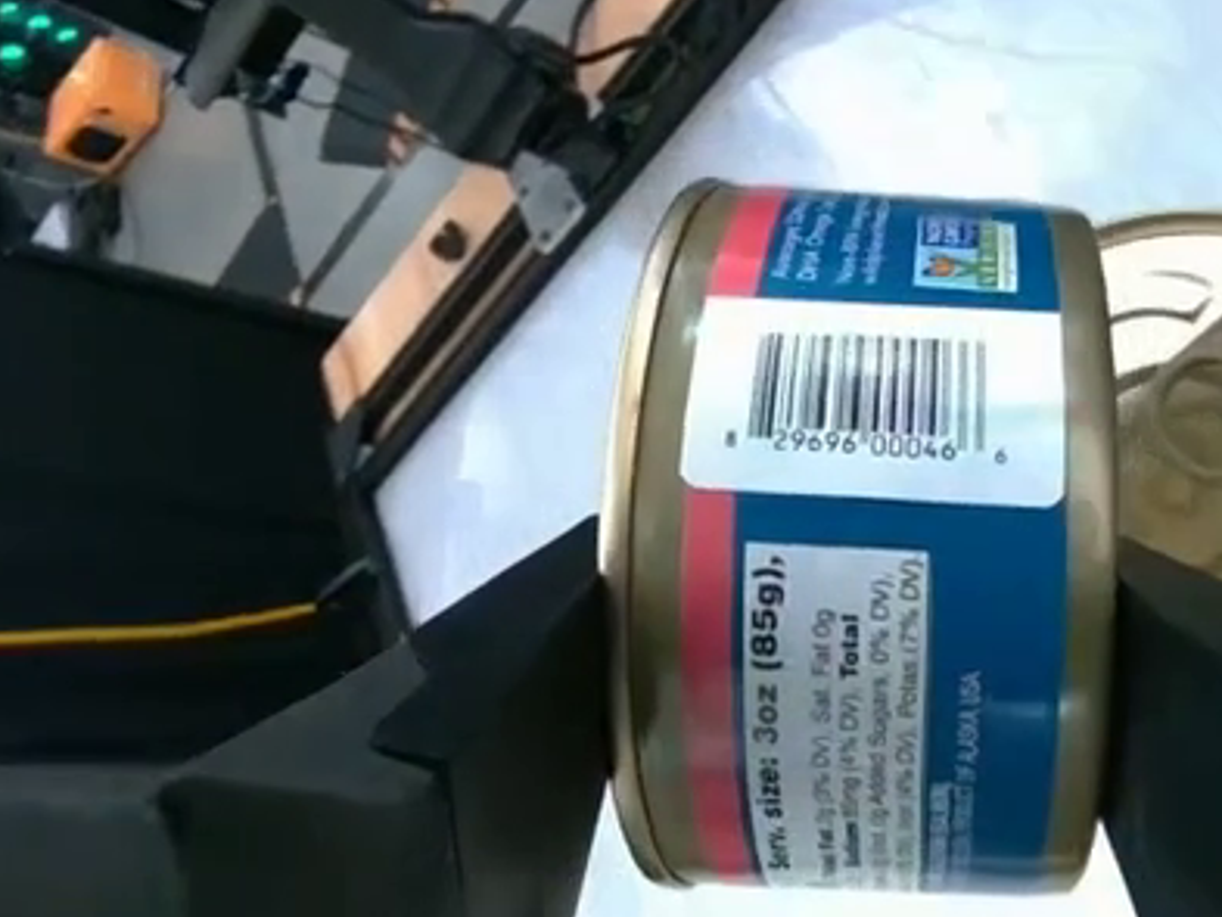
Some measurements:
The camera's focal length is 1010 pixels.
### What's the z-distance of the blue-and-red labelled tin from the camera?
Roughly 8.5 cm

### Tell me the width of the blue-and-red labelled tin in the real world.
Roughly 4.4 cm

### Actual length of the blue-and-red labelled tin, please.
Roughly 7.0 cm

